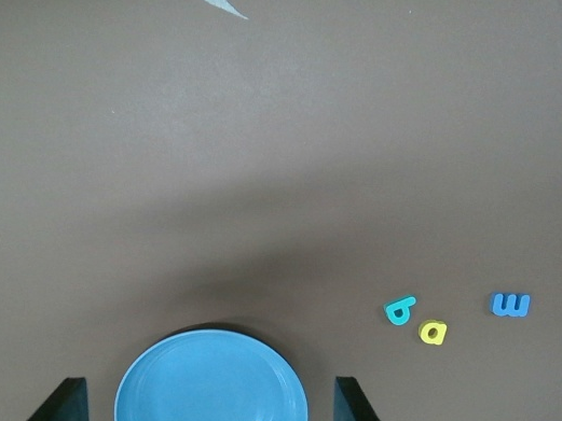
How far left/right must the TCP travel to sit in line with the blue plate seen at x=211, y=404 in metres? Maybe 0.018 meters left.
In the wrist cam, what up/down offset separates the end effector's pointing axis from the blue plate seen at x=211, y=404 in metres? Nudge it 0.149 meters down.
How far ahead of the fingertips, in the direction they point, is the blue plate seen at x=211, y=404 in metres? 0.267 meters from the fingertips.
